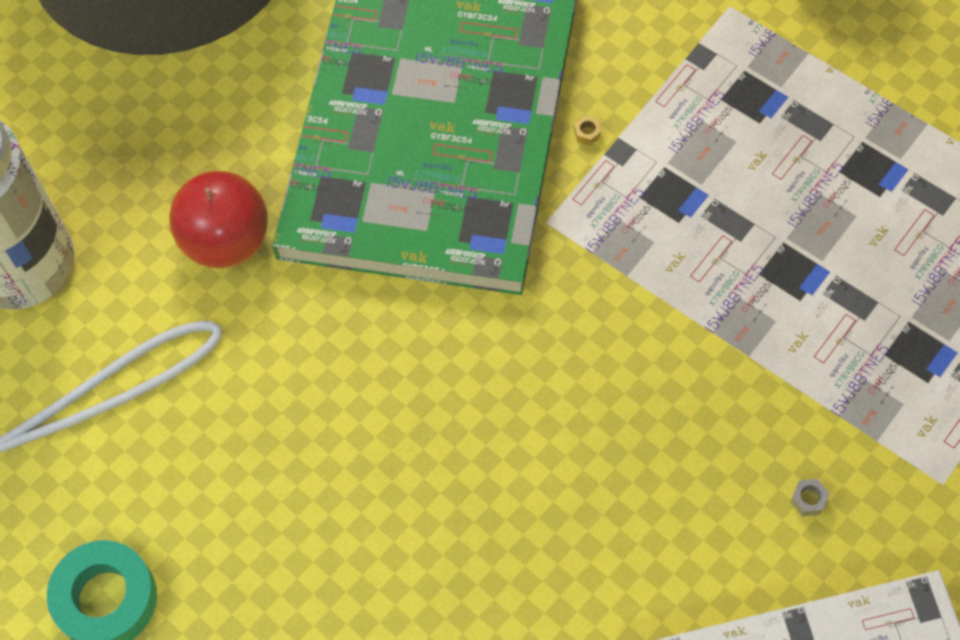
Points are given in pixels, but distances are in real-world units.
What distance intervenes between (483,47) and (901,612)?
18.04 inches

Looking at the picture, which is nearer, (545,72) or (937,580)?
(937,580)

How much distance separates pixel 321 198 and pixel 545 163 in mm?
150

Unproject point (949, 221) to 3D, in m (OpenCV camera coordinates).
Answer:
(0.302, -0.063, 1.080)

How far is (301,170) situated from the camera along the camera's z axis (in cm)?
109.2

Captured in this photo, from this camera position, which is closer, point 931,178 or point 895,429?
point 895,429

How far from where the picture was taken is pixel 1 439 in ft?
3.395

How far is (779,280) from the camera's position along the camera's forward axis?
1067 mm

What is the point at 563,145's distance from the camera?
111.5cm

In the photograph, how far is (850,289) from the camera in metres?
1.063

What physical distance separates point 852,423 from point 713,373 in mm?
89

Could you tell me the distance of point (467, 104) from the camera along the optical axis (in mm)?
1108

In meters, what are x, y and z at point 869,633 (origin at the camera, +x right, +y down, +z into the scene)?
(0.215, 0.173, 0.929)

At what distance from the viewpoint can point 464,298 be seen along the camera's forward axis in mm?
1070

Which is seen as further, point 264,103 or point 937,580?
point 264,103

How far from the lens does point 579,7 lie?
1160mm

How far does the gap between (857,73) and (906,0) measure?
0.070 meters
